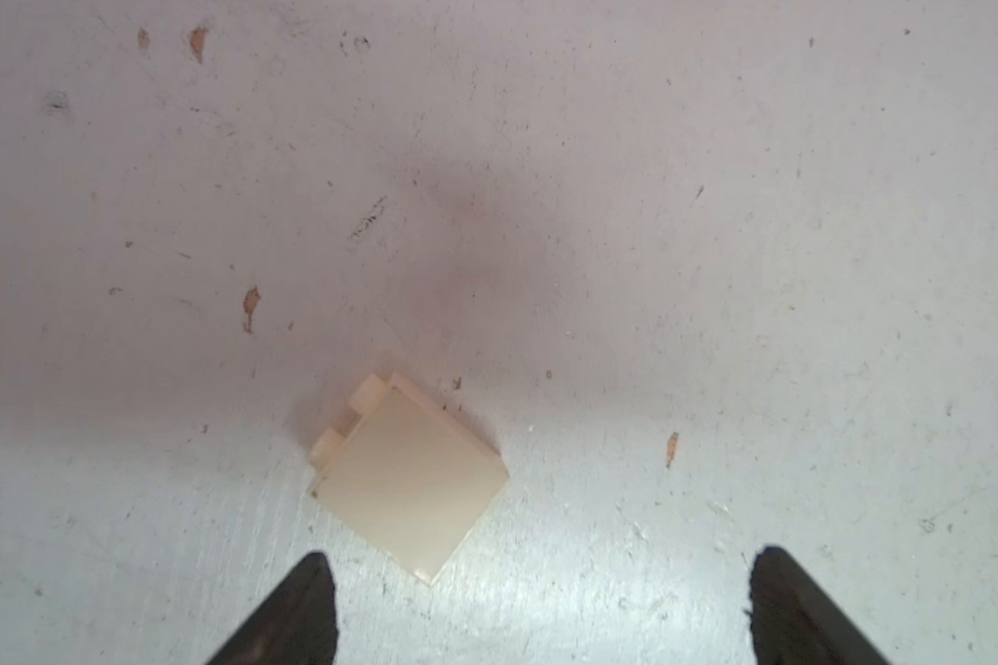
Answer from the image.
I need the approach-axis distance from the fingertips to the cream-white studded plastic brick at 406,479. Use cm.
Approximately 4.4cm
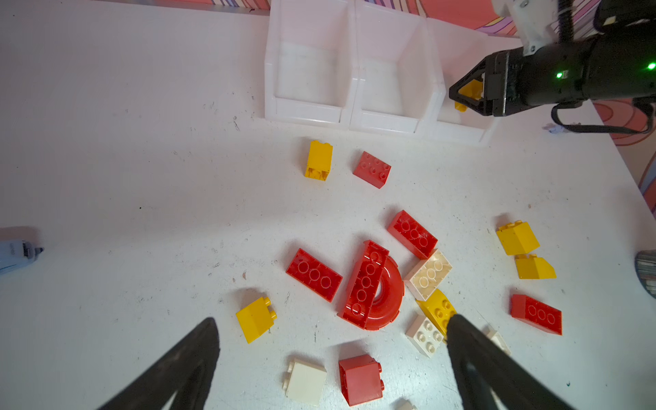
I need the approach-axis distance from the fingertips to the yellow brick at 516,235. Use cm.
Approximately 22.9cm
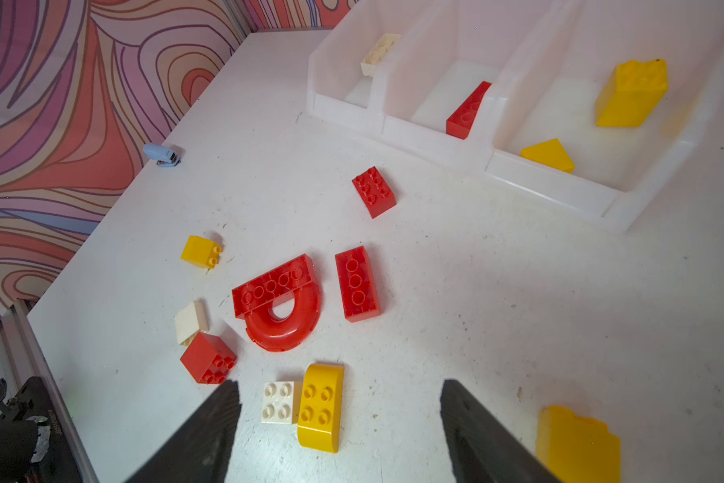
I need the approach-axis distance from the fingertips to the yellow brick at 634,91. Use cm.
Approximately 20.0cm
